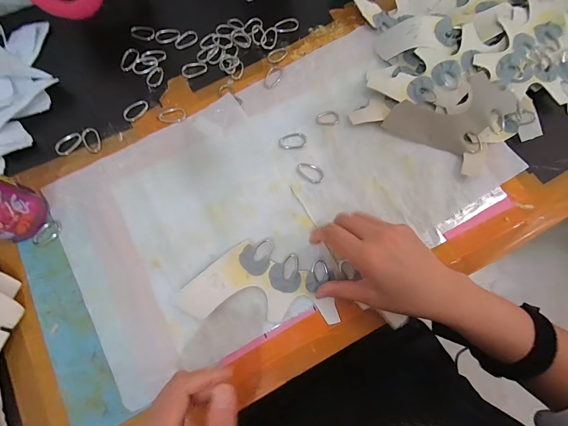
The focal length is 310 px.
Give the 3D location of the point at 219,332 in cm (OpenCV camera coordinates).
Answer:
(-6.8, 12.5, 32.6)

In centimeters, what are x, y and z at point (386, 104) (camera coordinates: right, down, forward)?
(12.7, -13.5, 38.5)

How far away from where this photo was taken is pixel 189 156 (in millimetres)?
377

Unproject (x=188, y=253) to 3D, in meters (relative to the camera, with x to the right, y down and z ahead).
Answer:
(-0.107, 0.045, 0.346)

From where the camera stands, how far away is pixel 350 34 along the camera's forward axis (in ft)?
1.386

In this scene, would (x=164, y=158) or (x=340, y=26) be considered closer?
(x=164, y=158)

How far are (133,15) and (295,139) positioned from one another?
0.306 meters

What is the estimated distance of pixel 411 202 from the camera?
1.196ft

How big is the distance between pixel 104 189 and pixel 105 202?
17 mm

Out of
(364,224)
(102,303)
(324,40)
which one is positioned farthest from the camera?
(324,40)

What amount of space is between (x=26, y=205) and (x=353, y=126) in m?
0.376

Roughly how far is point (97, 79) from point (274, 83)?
0.240 m

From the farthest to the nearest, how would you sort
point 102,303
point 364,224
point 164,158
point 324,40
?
point 324,40 → point 164,158 → point 102,303 → point 364,224

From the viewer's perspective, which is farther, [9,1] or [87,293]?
[9,1]

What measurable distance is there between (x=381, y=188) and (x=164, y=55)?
0.337 m

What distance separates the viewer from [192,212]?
35.8 centimetres

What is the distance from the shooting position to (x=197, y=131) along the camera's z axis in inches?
15.23

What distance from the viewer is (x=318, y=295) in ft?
1.069

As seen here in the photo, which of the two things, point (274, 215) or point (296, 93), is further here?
point (296, 93)

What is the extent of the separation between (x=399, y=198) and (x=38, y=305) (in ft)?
1.369

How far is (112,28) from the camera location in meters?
0.441

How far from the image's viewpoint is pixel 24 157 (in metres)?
0.384

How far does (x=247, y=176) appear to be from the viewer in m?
0.370
